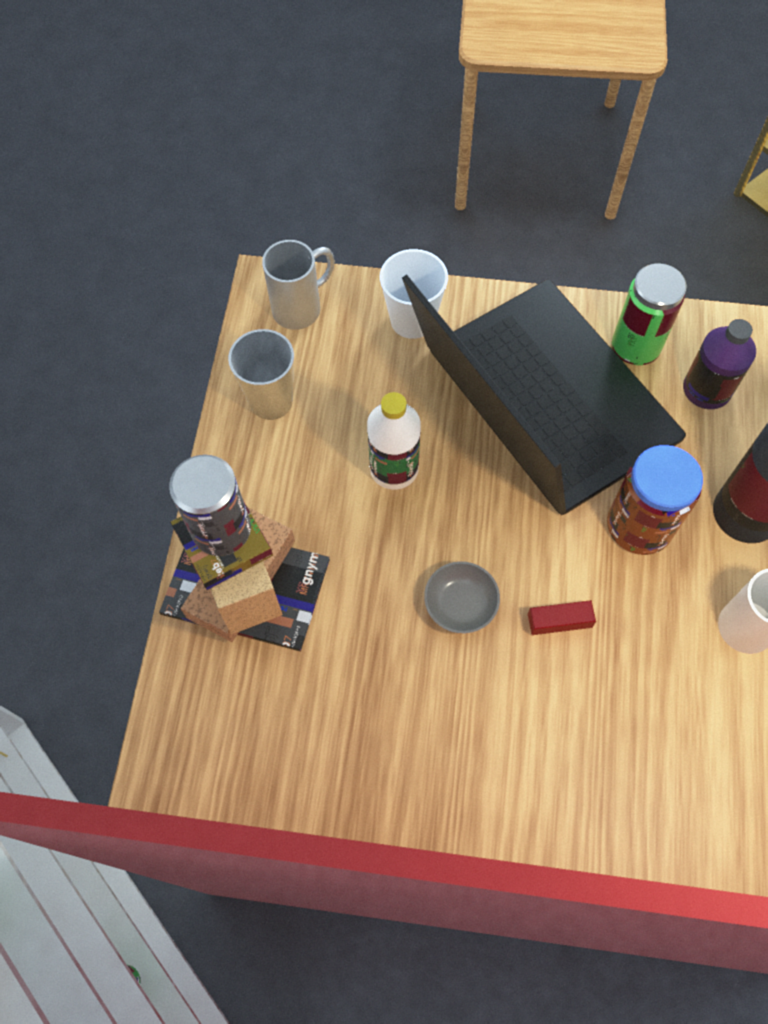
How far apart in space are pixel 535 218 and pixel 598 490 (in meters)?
1.39

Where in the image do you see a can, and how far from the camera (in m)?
[210, 504], 0.963 m

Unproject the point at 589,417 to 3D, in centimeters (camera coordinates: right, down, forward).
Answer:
(27.8, -12.8, 131.5)

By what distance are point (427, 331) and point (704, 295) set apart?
132.9 cm

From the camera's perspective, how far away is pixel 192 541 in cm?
107.9

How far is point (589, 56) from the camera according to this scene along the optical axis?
2.06m

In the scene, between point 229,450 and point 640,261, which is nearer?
point 229,450

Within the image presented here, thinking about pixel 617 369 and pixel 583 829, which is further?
pixel 617 369

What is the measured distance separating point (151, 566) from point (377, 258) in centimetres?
94.8

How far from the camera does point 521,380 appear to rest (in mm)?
1341

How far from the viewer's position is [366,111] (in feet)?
8.60

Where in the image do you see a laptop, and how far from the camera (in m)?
(550, 391), 1.334 m

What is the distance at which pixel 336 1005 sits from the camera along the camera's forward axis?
174.3cm

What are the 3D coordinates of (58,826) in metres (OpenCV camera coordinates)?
(-0.231, 0.223, 0.692)

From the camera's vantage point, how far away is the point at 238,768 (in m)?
1.14

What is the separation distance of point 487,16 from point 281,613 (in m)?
1.56

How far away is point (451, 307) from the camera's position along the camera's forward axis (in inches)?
55.41

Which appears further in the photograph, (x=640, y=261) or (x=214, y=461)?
(x=640, y=261)

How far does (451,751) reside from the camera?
45.23 inches
